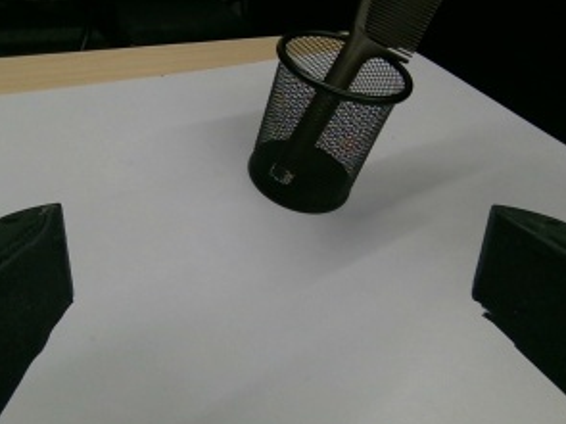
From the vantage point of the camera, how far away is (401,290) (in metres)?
0.283

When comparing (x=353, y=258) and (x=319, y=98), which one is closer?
(x=319, y=98)

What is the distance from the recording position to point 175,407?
0.189 m

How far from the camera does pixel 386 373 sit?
0.771 ft

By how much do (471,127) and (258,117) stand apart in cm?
25.7

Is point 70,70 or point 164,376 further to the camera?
point 70,70

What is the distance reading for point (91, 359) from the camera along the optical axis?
192 millimetres

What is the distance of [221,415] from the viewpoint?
0.193m

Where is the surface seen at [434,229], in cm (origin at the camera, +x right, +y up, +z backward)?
(11.8, -1.4, -33.8)

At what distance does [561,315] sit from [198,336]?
177 millimetres

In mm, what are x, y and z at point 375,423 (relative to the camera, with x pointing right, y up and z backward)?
(46, -107, -213)

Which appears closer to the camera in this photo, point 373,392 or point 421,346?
point 373,392

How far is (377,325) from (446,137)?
272 mm

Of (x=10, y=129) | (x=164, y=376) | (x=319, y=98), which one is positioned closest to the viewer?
(x=164, y=376)

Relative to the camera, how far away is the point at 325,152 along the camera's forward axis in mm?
275

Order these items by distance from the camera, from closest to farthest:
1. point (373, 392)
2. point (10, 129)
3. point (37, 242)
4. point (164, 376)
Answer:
1. point (37, 242)
2. point (164, 376)
3. point (373, 392)
4. point (10, 129)

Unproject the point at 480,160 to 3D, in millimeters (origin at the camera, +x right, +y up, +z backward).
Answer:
(198, 52, -440)

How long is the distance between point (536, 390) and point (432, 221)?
135mm

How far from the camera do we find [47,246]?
7.6 cm

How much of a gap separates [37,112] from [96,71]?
0.383 feet

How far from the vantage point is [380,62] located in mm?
299

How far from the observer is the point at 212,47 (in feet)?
1.685

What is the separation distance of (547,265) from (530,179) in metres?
0.416
